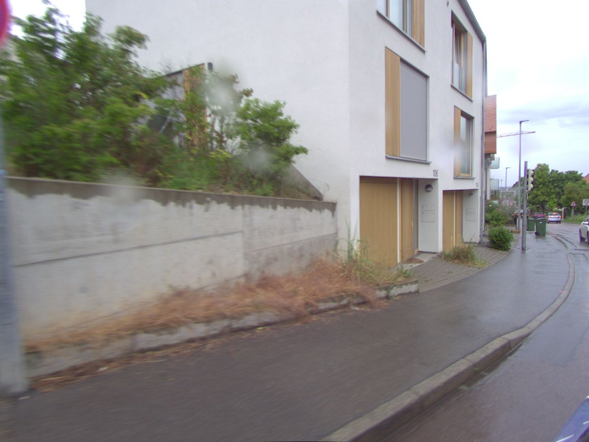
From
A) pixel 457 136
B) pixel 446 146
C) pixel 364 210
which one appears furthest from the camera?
pixel 457 136

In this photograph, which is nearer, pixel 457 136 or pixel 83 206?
pixel 83 206

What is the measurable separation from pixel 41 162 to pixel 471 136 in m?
14.6

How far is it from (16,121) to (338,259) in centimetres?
515

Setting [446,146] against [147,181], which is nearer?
[147,181]

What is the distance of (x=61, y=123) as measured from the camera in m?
3.89

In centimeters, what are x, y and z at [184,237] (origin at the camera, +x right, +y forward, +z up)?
(-127, 429, -18)

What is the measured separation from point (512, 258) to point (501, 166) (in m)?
41.8

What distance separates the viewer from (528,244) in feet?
55.2

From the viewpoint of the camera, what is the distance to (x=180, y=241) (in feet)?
13.9

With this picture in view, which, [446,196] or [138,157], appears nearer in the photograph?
[138,157]

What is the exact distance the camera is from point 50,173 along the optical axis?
3.93 meters

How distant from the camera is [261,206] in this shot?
533cm

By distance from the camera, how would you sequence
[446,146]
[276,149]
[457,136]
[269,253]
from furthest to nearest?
[457,136] > [446,146] > [276,149] > [269,253]

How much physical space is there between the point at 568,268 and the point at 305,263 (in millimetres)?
8253

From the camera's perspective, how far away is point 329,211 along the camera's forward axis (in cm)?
690

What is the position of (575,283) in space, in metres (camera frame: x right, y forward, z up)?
(6.32, 8.03, -1.34)

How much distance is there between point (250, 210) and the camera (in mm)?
5161

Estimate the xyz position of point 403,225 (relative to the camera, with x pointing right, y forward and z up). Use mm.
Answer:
(3017, 9997, -122)

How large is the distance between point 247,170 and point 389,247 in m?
4.50

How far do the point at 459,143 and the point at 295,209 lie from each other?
29.6 feet

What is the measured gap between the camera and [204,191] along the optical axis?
5.02 meters

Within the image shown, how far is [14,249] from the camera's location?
8.85 ft
